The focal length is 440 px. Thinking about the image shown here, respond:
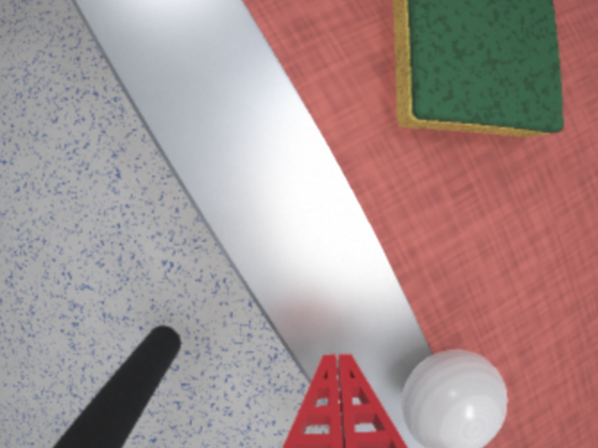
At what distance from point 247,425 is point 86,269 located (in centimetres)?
59.3

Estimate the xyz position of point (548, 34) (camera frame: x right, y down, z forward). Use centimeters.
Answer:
(8.7, -6.9, 12.8)

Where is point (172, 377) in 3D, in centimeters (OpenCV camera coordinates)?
(-33.2, 39.4, 105.8)

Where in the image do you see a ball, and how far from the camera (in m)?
(453,402), 0.126 m

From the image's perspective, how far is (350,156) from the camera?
15.4cm

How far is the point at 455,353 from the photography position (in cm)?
14.1

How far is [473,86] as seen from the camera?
0.421ft

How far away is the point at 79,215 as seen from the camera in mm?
1015

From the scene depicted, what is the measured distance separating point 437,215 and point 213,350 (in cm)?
99.1

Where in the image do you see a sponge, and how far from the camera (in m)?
(475,31), 0.127 m

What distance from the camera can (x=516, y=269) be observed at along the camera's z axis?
0.160 m

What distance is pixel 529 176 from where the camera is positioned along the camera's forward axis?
0.157 metres

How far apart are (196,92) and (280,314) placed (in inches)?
3.46

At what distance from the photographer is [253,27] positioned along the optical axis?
5.95 inches

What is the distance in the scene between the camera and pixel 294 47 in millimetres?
150
